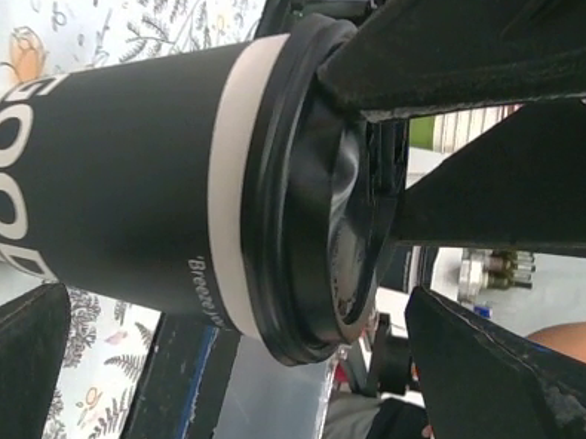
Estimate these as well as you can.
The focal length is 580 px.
Give the depth of the spot at column 405, row 3 relative to the camera. Tell me briefly.
The camera is 120 mm from the spot at column 405, row 3.
Depth of the spot at column 241, row 187 from the viewer? Tell me briefly.
120 mm or so.
Say the depth of the spot at column 530, row 233. Tell me briefly.
Maybe 184 mm.
Quick one: how much further out is the spot at column 423, row 423 than the spot at column 337, row 246? Tell me briefly.
Estimated 891 mm.
